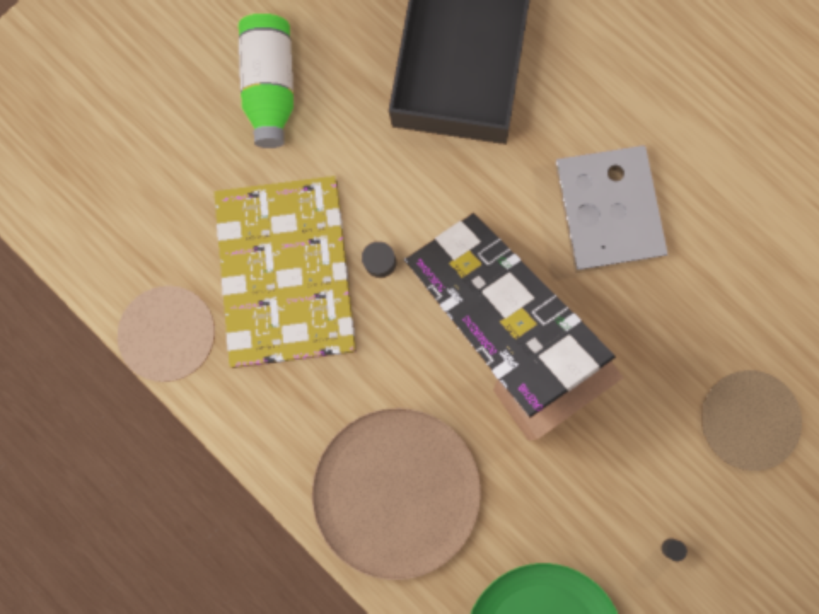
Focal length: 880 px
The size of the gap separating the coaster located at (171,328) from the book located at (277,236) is 0.015 m.
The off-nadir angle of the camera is 10°.
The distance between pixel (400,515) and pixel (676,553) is 0.267 m.
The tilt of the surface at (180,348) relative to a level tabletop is 0°.
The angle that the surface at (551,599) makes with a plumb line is 90°.
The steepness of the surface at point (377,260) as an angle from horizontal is 0°.
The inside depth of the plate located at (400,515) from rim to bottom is 0.010 m.
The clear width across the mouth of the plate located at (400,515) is 0.161 m.
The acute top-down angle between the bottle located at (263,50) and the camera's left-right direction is 86°.
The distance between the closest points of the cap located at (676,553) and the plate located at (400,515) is 0.182 m.
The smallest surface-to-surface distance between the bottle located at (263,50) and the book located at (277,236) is 0.038 m.
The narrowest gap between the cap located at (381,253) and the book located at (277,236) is 0.018 m.
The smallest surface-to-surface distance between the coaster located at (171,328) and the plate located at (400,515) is 0.153 m.
